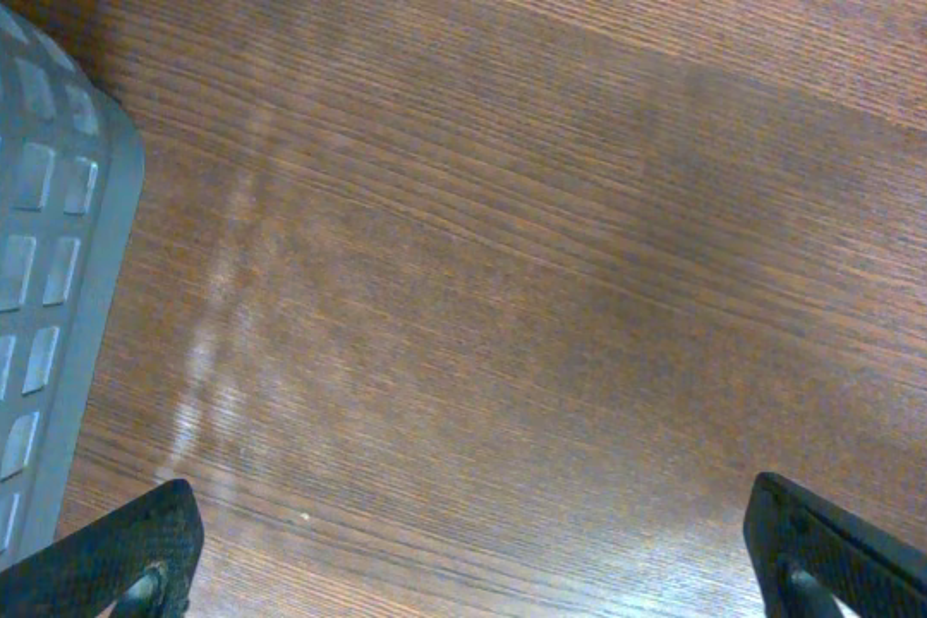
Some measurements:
Relative to my gripper, is the grey perforated plastic basket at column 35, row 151 on the left or the right?
Answer:
left
Give the up/down error between the gripper's forward axis and the grey perforated plastic basket, measured in the wrist camera view.
Answer:
4 cm up
How far should the end effector advance along its axis to be level with the grey perforated plastic basket?
Answer:
12 cm
